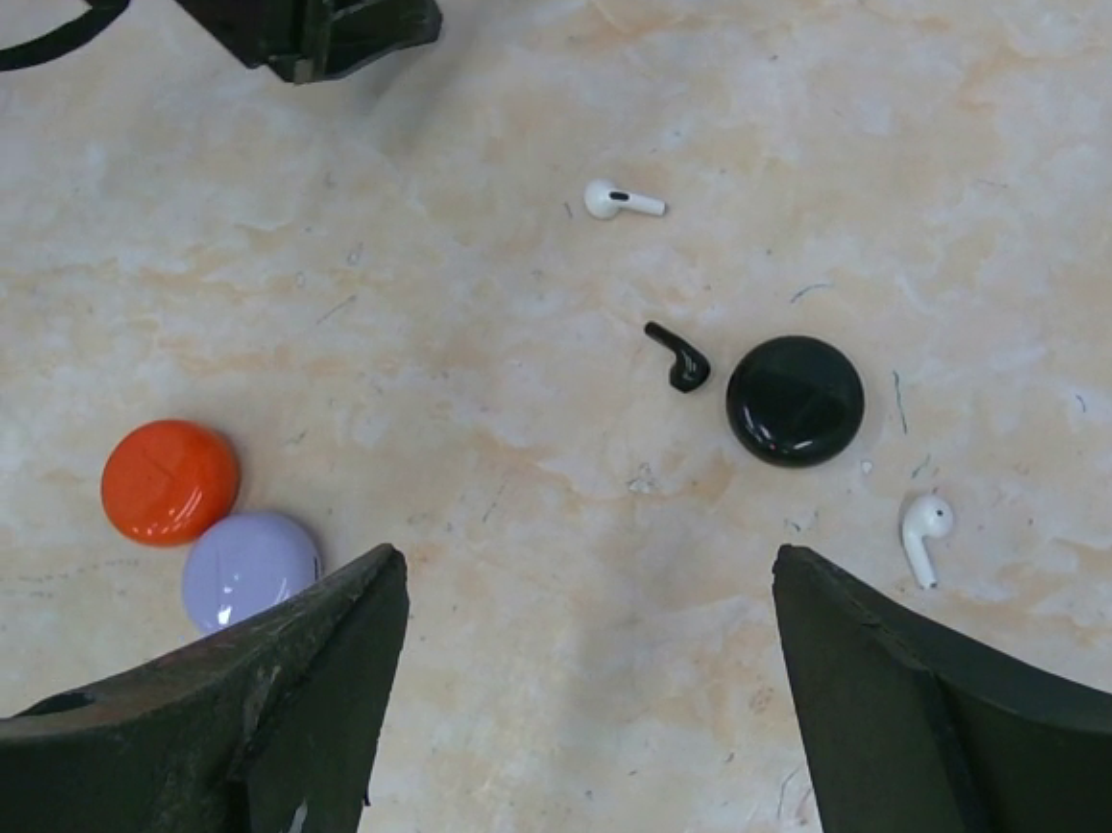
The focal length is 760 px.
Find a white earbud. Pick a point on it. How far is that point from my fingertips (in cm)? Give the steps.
Where the fingertips would meet: at (595, 559), depth ≈ 14.9 cm
White earbud: at (928, 519), depth ≈ 26.6 cm
Forward = object depth - fingertip depth = 26.6 - 14.9 = 11.7 cm
Right of the fingertips ≈ 11.5 cm
Down from the fingertips ≈ 0.2 cm
Total distance = √(forward² + right² + down²) = √(11.7² + 11.5² + 0.2²) = 16.4 cm
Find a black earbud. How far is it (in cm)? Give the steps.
Position in the image: (688, 373)
Edge pixels: (668, 330), (696, 387)
Apparent span = √((696 - 668)² + (387 - 330)²) = 64 px
Physical span ≈ 2.4 cm
Distance = focal length × physical span / apparent span = 760 × 2.4 / 64 = 28.5 cm
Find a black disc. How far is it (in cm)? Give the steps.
Position in the image: (796, 404)
Edge pixels: (726, 401), (863, 401)
Apparent span = 863 - 726 = 137 px
Physical span ≈ 4.8 cm
Distance = focal length × physical span / apparent span = 760 × 4.8 / 137 = 26.6 cm
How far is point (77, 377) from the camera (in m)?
0.312
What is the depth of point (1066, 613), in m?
0.262
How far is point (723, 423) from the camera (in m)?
0.286
